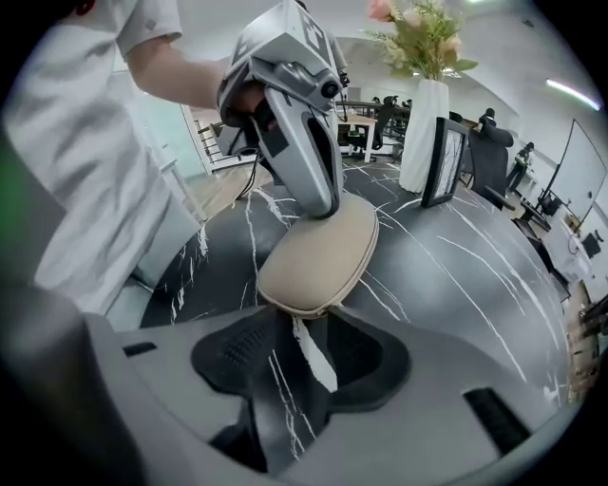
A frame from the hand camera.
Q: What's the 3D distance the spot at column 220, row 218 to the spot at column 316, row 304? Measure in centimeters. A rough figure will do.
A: Approximately 25 centimeters.
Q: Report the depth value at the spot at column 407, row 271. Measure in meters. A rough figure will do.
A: Approximately 0.14 meters.
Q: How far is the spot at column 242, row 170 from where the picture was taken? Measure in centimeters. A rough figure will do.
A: Approximately 247 centimeters.
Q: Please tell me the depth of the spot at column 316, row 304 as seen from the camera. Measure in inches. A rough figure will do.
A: Approximately 4 inches.
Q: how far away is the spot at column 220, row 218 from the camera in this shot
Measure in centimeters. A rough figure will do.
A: Approximately 25 centimeters.
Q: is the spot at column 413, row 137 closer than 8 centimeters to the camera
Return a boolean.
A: False
